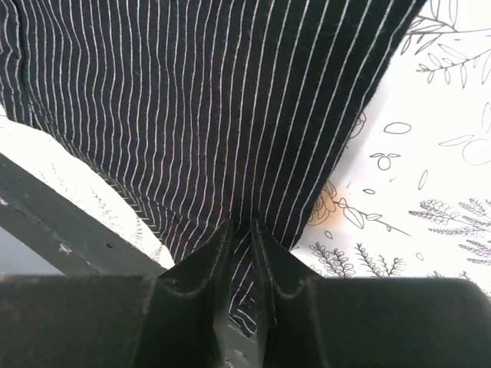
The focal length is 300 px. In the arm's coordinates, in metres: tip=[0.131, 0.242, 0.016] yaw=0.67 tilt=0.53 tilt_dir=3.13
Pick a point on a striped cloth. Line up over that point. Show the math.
Striped cloth: at (215, 109)
Where the gripper would land: (244, 224)
Offset right in the image ≈ -0.014 m
Offset up in the image ≈ 0.057 m
Image right, in the arm's axes = (cos(yaw), sin(yaw)) = (cos(0.67), sin(0.67)) = (0.784, 0.621)
Image up, in the arm's axes = (-sin(yaw), cos(yaw)) = (-0.621, 0.784)
Move = offset right · image right + offset up · image up = -0.014 · (0.784, 0.621) + 0.057 · (-0.621, 0.784) = (-0.046, 0.036) m
New position = tip + move = (0.131, 0.242) + (-0.046, 0.036) = (0.085, 0.278) m
Length of the move = √((-0.046)² + 0.036²) = 0.058 m
Lined up to begin with (within 0.02 m)? 0.058 ≥ 0.02, so no
